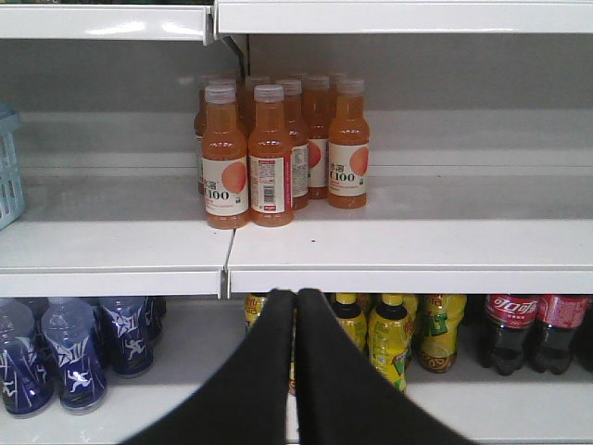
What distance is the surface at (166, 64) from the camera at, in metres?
0.804 m

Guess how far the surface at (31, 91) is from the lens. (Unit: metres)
0.818 m

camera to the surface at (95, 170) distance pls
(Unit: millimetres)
865 mm

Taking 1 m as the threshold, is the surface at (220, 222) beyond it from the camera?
No

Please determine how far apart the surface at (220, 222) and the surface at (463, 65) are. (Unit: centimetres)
50.7 cm

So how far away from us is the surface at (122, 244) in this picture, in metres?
0.621 m

